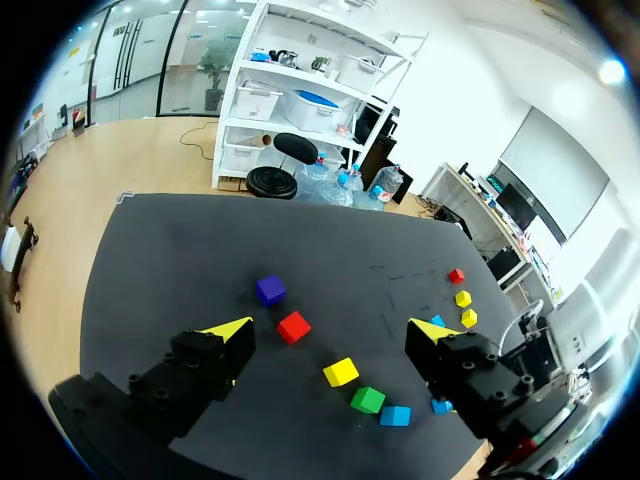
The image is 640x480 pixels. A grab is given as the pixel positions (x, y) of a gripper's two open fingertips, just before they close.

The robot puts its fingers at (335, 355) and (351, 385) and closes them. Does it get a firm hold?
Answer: Yes

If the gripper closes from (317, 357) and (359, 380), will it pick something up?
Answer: Yes

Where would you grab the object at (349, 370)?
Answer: [[327, 358], [348, 388]]

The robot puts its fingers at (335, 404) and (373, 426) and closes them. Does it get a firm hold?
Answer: No

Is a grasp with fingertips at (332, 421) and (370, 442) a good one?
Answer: No

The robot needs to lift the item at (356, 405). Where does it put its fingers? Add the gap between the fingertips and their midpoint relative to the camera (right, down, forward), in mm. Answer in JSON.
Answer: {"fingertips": [[352, 416], [375, 386]], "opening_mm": 58, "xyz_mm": [47, 215, 227]}

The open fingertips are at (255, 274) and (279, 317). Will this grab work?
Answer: Yes

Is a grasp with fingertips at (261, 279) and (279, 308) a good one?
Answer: Yes

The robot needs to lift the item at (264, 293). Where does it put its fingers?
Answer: [[259, 278], [280, 310]]

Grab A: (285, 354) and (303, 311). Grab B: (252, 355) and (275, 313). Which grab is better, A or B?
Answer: A

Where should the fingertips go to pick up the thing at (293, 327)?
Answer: [[279, 316], [304, 345]]

